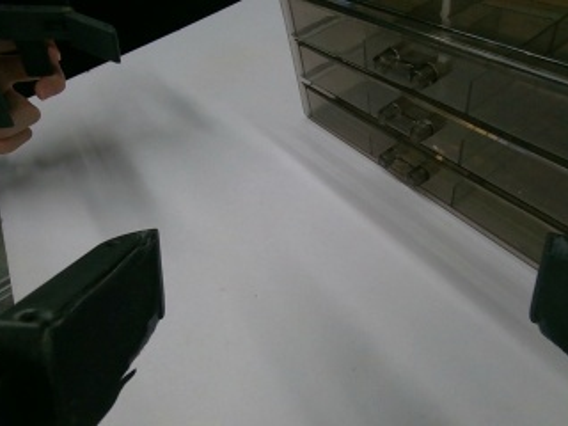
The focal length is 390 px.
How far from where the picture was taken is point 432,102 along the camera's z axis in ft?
0.651

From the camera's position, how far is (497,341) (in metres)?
0.179

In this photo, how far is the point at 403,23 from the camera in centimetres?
19.1

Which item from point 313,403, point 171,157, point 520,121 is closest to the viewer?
point 520,121

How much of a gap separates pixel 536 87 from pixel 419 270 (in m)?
0.109

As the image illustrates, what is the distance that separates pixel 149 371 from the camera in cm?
21.5

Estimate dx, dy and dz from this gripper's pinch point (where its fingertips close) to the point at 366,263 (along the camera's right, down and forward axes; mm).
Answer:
(33, 23, 114)

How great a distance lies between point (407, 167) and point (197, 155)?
17.8 cm

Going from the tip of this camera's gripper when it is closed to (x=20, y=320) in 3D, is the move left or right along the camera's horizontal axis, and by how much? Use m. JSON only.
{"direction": "left", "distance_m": 0.049}

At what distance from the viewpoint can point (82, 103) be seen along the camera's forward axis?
0.443m

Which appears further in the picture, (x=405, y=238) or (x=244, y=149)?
(x=244, y=149)

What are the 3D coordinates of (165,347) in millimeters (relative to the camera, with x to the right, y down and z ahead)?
(-66, 76, 223)

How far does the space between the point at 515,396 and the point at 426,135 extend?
0.134 metres

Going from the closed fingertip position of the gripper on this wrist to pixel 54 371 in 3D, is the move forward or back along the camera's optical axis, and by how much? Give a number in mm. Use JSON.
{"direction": "back", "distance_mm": 61}

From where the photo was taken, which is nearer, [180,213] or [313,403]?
[313,403]

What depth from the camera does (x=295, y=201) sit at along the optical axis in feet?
0.894

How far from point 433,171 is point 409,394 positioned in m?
0.126

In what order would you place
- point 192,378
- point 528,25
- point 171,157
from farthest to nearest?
1. point 171,157
2. point 528,25
3. point 192,378

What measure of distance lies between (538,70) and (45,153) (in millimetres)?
414

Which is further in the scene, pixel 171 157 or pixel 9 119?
pixel 171 157

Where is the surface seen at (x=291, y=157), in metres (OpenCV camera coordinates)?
(0.007, -0.044, 0.305)

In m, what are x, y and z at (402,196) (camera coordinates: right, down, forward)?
(0.079, -0.011, 0.252)

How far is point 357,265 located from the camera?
0.744 ft

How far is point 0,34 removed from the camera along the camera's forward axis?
10.91 inches

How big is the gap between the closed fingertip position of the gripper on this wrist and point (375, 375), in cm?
10.6

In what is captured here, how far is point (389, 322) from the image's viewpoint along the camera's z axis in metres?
0.199

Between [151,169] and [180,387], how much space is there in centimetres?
19.2
